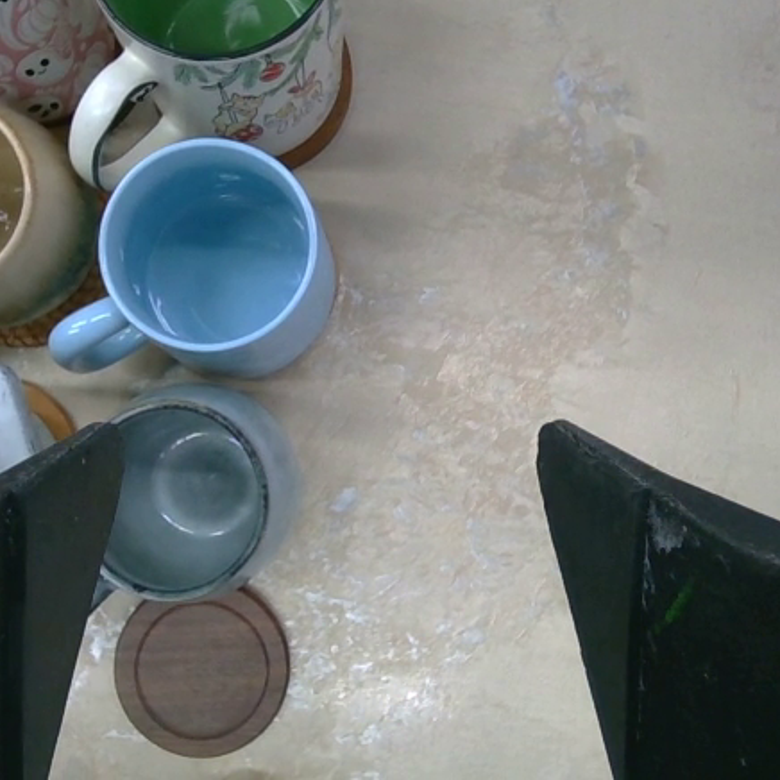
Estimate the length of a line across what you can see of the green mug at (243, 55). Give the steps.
Real size: about 9.9 cm
Edge pixels: (122, 55), (342, 55)
Apparent size = 342 - 122 = 220 px
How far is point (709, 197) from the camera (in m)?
0.386
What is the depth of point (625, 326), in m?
0.380
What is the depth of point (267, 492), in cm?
28.0
